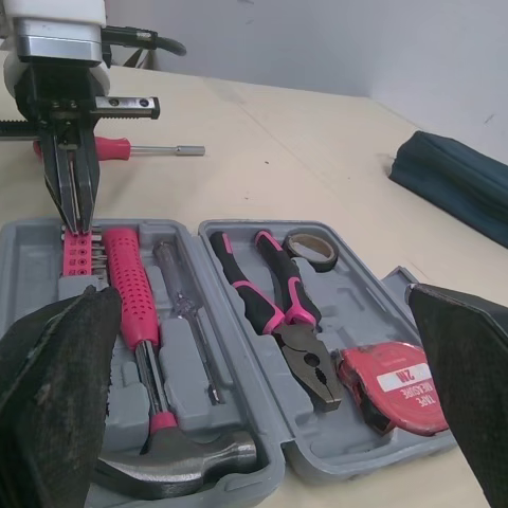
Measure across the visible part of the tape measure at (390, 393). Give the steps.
Actual size: about 5.0 cm
Opposite edges: (375, 345), (401, 428)
Size in the image = sqrt((401 - 375)^2 + (428 - 345)^2) = 87 px
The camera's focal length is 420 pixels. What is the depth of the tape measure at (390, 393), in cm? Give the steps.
Distance = focal length * actual size / size in the image = 420 * 5.0 / 87 = 24.1 cm
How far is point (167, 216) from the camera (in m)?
0.354
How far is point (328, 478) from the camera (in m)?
0.191
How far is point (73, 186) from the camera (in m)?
0.265
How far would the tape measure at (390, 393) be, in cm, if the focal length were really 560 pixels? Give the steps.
Distance = focal length * actual size / size in the image = 560 * 5.0 / 87 = 32.2 cm
